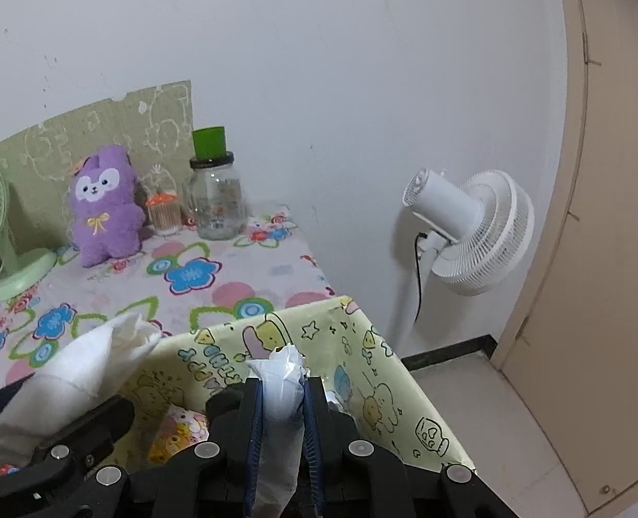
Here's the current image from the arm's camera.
- Identify whichever of the point at 245,396 and the point at 156,105 lies farther from the camera.
- the point at 156,105
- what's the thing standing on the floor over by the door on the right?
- it's a white electric fan.
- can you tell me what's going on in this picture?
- a black gripper holds a white plastic bag over a yellow cartoon-print bin, next to a flowery tablecloth with a purple plush toy and a glass jar on it, with a white fan by the door.
- I'd like the distance from the camera to the crumpled white plastic bag @ 282,393. Roughly is fine.
- 11 centimeters
- I want to know how far the point at 304,96 is from the camera. Roughly is fine.
- 58 centimeters
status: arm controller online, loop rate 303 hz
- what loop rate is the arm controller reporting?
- 303 hz
- Verify: the point at 345,135 has smaller depth from the camera than the point at 159,151. True or false?
- false
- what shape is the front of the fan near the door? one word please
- round
